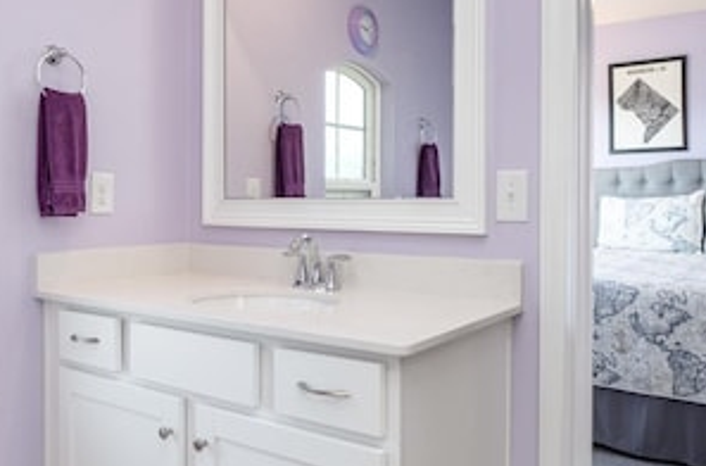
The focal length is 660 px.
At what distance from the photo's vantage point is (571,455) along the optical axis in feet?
5.34

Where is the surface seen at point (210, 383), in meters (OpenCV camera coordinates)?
(-0.32, 0.33, 1.49)

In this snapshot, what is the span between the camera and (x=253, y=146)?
219cm

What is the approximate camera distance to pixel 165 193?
7.44 ft

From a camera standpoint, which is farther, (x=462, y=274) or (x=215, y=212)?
(x=215, y=212)

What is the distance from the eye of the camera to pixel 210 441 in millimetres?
1488

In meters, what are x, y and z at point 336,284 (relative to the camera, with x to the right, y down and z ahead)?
(-0.05, 0.14, 1.94)

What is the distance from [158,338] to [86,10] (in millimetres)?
1076

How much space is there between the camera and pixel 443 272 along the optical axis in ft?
5.84

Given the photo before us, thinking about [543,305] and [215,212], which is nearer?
[543,305]

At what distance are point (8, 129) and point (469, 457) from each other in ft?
4.86

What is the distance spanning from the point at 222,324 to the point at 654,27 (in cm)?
466

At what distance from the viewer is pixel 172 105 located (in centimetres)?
227

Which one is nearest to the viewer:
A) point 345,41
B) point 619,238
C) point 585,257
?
point 585,257

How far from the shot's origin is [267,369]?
141 cm

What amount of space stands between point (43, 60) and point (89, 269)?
0.63 metres

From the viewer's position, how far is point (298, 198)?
2093 millimetres

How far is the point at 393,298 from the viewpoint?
1.76 metres

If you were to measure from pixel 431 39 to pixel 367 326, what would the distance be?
875mm

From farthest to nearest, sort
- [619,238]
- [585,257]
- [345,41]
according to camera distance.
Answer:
[619,238] → [345,41] → [585,257]

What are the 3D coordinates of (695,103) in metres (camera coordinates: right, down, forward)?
(2.43, -0.94, 4.82)

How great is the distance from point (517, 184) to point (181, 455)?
1.03m

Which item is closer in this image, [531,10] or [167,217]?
[531,10]
